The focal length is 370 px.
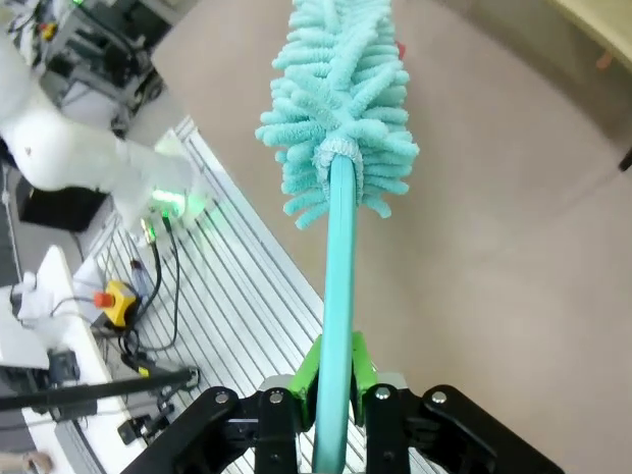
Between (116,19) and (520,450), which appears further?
(116,19)

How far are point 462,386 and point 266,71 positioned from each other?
53.6 centimetres

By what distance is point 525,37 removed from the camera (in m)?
0.400

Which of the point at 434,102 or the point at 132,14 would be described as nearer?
the point at 434,102

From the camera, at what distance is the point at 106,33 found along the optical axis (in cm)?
150.6

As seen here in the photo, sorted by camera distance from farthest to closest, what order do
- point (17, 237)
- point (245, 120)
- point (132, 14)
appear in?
point (17, 237)
point (132, 14)
point (245, 120)

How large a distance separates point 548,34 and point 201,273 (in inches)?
28.99

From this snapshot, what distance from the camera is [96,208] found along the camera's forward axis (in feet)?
6.427

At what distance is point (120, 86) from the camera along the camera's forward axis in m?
1.819

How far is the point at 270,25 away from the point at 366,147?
0.545 meters

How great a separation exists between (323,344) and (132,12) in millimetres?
2664

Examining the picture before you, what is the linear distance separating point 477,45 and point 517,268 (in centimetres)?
30.5

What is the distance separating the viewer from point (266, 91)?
54.6 cm

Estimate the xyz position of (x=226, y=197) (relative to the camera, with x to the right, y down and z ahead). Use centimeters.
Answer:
(-17.6, -7.9, 71.3)

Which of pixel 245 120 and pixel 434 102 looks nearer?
pixel 434 102

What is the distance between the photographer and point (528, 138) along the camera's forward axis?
38.9 centimetres

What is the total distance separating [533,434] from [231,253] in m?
0.582

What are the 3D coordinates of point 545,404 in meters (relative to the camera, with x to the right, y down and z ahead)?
(0.267, 0.192, 0.337)

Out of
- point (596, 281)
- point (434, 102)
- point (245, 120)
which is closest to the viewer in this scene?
point (596, 281)

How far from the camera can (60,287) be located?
75.2 centimetres

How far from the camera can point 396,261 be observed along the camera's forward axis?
0.435m

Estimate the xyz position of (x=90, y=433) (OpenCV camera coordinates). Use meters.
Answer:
(-0.529, 0.457, 0.658)

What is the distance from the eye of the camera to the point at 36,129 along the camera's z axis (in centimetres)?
41.0
